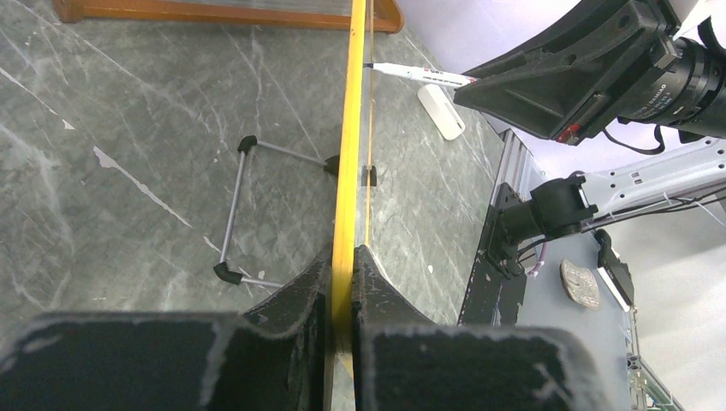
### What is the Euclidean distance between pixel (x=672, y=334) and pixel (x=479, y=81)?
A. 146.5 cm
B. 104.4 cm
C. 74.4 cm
B.

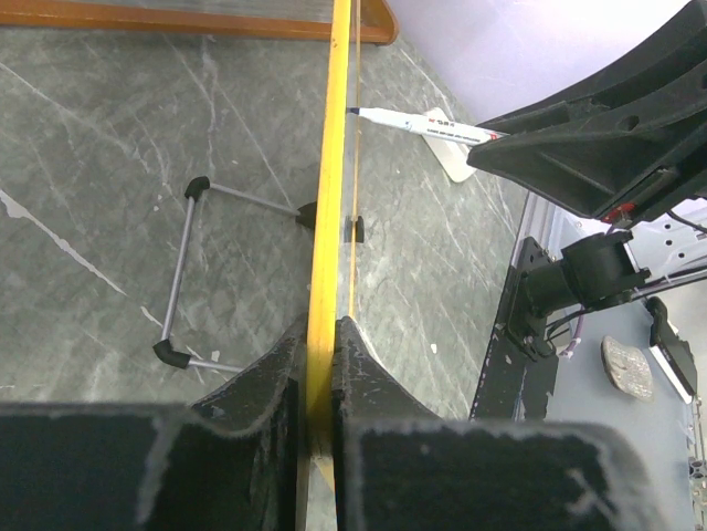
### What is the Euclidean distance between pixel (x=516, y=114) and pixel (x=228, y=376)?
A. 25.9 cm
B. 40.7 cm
A.

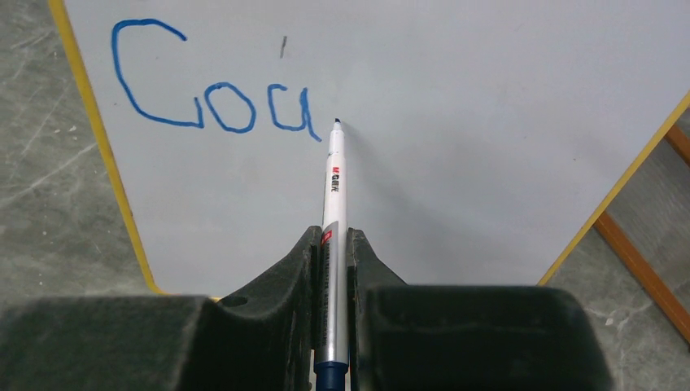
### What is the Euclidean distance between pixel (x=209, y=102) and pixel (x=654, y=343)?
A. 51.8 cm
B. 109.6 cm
A.

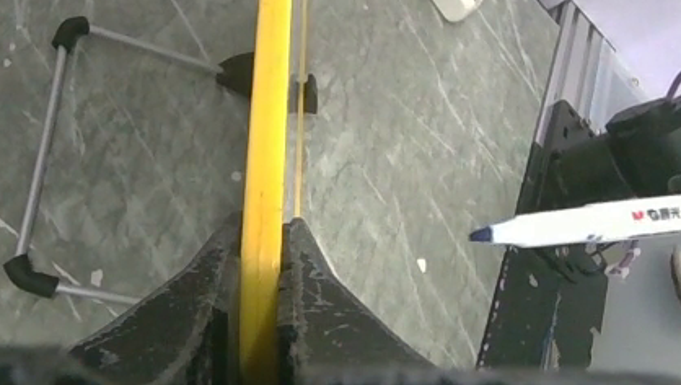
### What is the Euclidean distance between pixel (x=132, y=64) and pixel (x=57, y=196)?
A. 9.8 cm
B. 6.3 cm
A.

